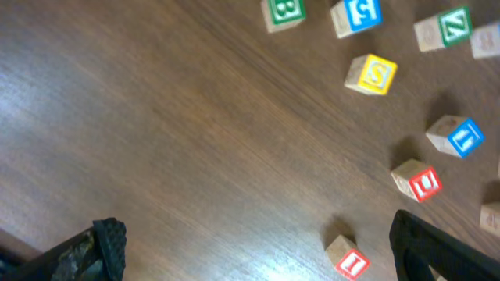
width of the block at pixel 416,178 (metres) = 0.042
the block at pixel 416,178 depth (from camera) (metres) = 0.263
